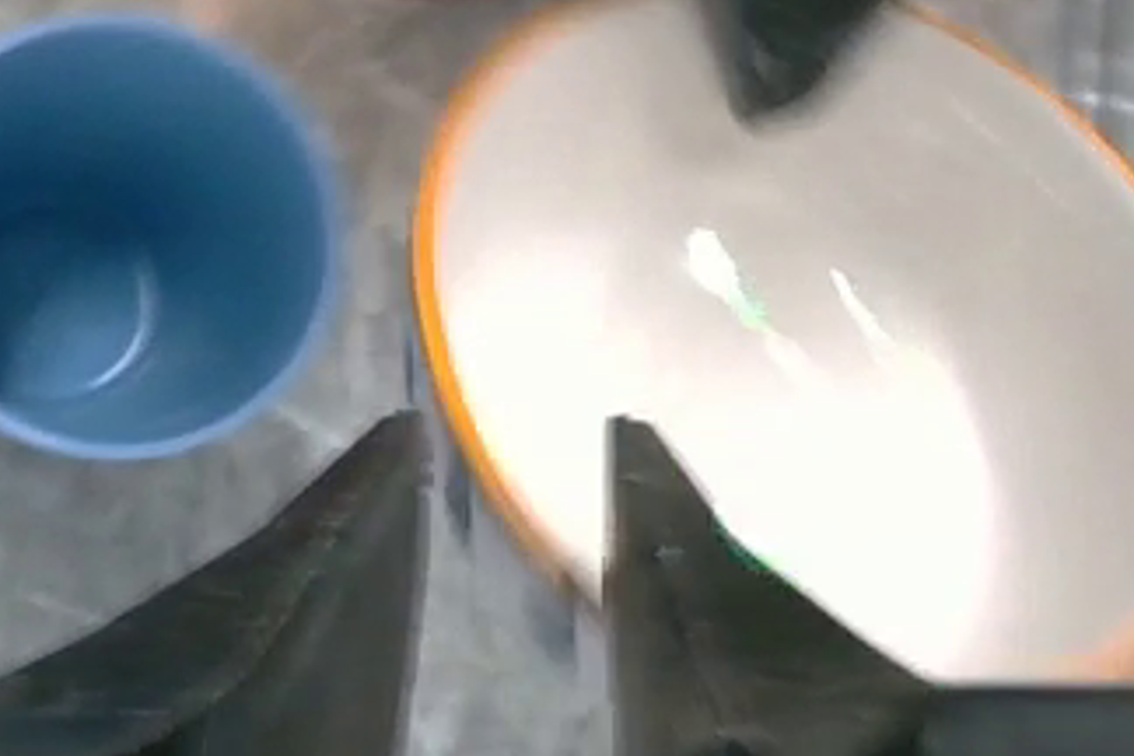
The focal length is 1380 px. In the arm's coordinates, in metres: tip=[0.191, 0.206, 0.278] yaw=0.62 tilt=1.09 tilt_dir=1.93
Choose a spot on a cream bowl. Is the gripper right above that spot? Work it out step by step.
Cream bowl: at (932, 351)
Going straight down, the gripper lands at: (126, 477)
Error right in the image: about 0.088 m
Error up in the image: about 0.018 m
Image right, in the arm's axes = (cos(yaw), sin(yaw)) = (cos(0.62), sin(0.62)) = (0.814, 0.581)
Image up, in the arm's axes = (-sin(yaw), cos(yaw)) = (-0.581, 0.814)
Move = error right * image right + error up * image up = 0.088 * (0.814, 0.581) + 0.018 * (-0.581, 0.814) = (0.061, 0.066) m
New position = tip + move = (0.191, 0.206) + (0.061, 0.066) = (0.252, 0.272) m
Length of the move = sqrt(0.061^2 + 0.066^2) = 0.090 m
Lined up (within 0.02 m)? 0.090 >= 0.02, so no
